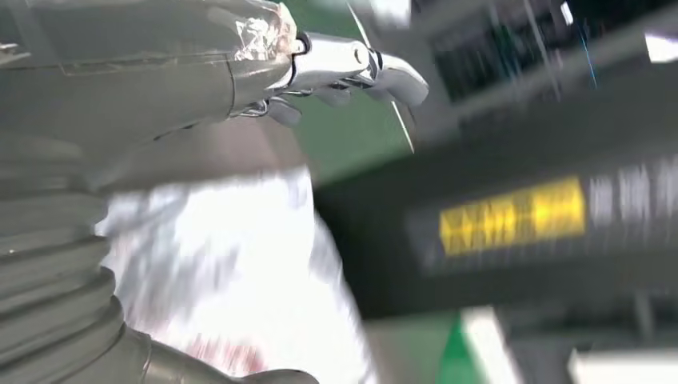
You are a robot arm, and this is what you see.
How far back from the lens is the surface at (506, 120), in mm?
Around 212 millimeters.

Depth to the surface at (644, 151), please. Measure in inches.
Around 7.3 inches.

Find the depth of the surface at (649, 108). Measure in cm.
Around 17.9 centimeters.

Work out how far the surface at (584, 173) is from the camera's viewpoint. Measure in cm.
Around 20.2 centimeters.

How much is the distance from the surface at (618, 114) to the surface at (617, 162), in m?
Around 0.027 meters.

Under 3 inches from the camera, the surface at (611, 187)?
No.

